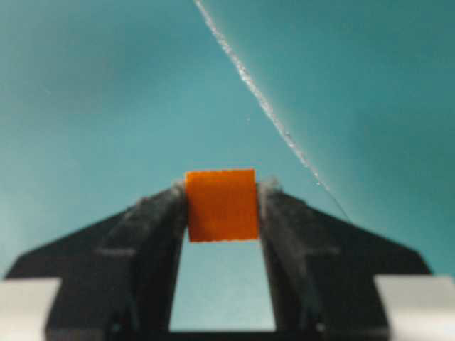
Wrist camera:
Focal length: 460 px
A grasp on the block requires a jaw opening of about 2.3 cm.
From the lens, the block is about 15.3 cm away.
